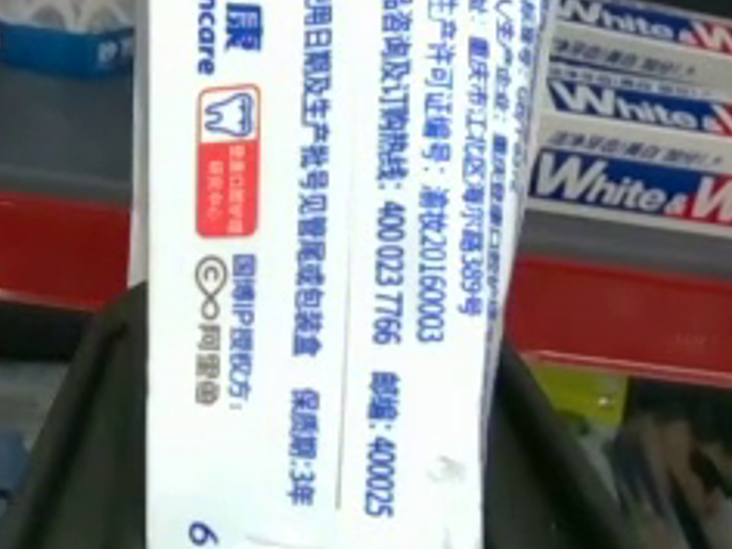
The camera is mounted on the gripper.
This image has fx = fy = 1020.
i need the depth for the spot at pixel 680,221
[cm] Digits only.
41.8
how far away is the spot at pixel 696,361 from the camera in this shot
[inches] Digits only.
16.4
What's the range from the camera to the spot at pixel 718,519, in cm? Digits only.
82.0
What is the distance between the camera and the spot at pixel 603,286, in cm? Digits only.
39.7
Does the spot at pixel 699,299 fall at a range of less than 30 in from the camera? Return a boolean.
True
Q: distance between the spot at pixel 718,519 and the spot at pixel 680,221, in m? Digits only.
0.474
